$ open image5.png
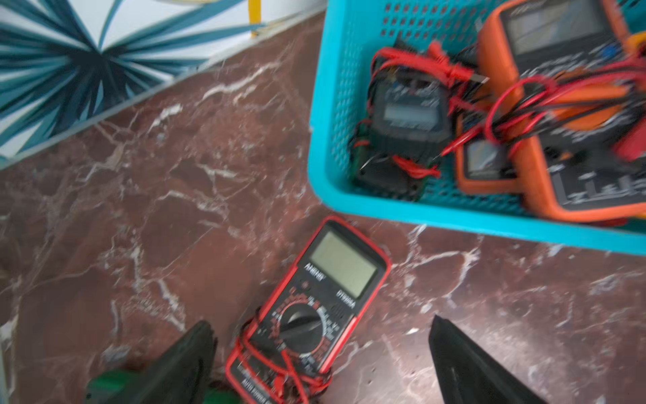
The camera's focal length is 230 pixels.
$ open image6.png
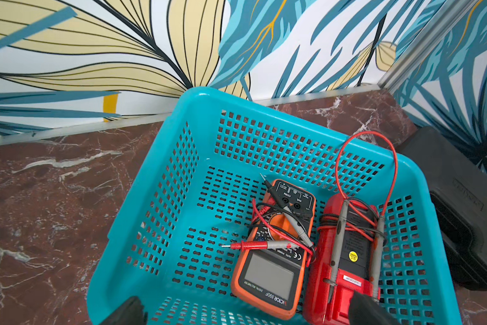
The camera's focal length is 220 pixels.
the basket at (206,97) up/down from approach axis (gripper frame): 54 millimeters up.
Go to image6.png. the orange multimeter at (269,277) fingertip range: 172 millimeters.
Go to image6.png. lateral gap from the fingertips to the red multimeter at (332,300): 102 millimeters to the right.
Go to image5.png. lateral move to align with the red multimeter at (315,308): 7 millimeters to the left.
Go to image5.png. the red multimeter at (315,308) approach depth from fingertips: 96 millimeters.
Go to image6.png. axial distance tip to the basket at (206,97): 233 millimeters.
